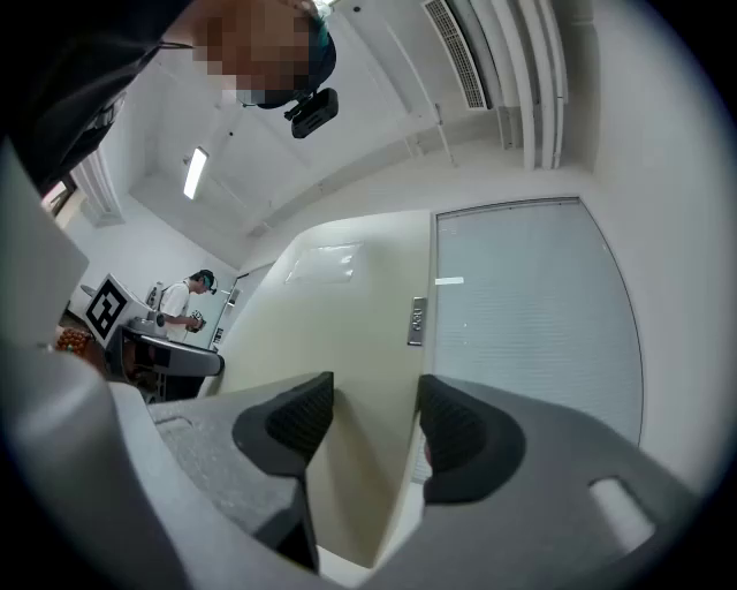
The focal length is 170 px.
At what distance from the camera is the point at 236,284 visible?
343.0 cm

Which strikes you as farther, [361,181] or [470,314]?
[361,181]

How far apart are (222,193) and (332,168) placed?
2458 millimetres

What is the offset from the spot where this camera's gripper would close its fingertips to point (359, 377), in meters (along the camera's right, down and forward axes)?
(0.000, 0.009, 0.010)

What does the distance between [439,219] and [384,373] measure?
1.432 meters

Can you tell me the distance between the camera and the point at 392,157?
6.544 ft

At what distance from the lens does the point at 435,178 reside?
5.118 ft

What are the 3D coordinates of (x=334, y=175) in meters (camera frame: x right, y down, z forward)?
(-0.538, -1.772, 2.365)

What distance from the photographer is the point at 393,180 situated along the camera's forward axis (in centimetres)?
193.3

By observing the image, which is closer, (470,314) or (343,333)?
(343,333)

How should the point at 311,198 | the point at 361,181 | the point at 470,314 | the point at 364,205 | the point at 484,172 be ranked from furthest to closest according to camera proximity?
1. the point at 311,198
2. the point at 361,181
3. the point at 364,205
4. the point at 484,172
5. the point at 470,314

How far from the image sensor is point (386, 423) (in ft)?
0.324

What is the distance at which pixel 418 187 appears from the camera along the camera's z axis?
63.78 inches

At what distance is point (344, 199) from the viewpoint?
7.594 feet

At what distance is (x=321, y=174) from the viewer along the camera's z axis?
229.9 centimetres

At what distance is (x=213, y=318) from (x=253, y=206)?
8.434ft

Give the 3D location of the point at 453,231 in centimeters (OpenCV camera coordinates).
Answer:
(61.0, -43.9, 116.5)

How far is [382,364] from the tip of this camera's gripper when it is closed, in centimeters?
2.0

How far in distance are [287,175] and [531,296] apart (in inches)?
130.23

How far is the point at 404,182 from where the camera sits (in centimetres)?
178.9

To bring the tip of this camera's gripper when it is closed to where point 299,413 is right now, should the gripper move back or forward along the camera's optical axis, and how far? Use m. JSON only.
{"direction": "back", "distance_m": 0.035}

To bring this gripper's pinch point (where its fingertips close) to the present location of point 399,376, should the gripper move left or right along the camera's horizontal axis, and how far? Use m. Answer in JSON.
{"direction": "right", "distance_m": 0.027}

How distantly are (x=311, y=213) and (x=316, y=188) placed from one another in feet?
1.441

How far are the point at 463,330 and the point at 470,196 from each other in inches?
44.26

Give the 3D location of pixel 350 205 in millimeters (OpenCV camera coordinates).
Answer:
(-247, -1115, 2132)

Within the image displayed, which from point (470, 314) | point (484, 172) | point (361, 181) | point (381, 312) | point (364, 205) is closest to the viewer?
point (381, 312)

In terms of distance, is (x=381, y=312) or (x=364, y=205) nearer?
(x=381, y=312)
